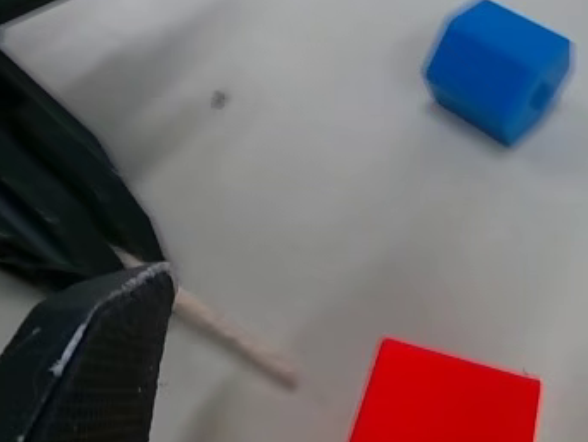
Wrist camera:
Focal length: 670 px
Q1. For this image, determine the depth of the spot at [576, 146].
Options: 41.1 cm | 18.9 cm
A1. 18.9 cm

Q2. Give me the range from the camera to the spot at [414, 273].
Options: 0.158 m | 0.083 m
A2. 0.158 m

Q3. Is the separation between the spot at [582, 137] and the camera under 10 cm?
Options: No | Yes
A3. No

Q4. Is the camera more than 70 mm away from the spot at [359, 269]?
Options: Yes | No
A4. Yes

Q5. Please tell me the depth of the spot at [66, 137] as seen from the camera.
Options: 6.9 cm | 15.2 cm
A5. 15.2 cm

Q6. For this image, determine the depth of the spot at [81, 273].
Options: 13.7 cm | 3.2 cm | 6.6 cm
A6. 13.7 cm

